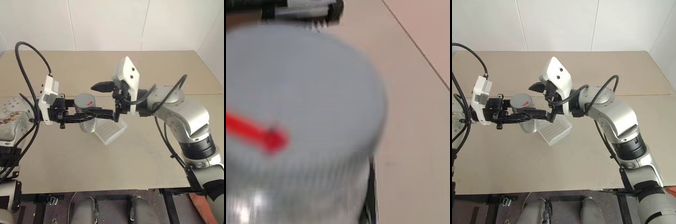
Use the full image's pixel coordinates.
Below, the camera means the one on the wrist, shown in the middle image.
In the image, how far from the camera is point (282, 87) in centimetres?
9.8

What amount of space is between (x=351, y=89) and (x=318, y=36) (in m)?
0.02

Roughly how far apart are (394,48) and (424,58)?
32 millimetres

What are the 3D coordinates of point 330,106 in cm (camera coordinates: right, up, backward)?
(-0.2, 0.1, -9.6)

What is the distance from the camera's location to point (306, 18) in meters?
0.15

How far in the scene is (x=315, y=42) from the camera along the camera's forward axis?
112 mm

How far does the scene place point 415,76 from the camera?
0.44 m

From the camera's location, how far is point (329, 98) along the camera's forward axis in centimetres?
9.8

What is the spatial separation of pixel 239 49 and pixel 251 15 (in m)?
0.04

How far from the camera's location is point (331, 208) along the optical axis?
9.5cm

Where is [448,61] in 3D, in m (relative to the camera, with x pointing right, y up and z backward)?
(0.111, 0.052, -0.467)

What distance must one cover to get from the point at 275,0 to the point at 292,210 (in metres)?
0.07

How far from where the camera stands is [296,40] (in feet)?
0.37

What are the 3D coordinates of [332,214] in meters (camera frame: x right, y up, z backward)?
(-0.001, -0.021, -0.097)

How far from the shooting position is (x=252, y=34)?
110 millimetres

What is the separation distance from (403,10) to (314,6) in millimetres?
387

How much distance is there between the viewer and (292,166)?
84 millimetres

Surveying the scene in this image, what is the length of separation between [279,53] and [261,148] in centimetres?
3.0
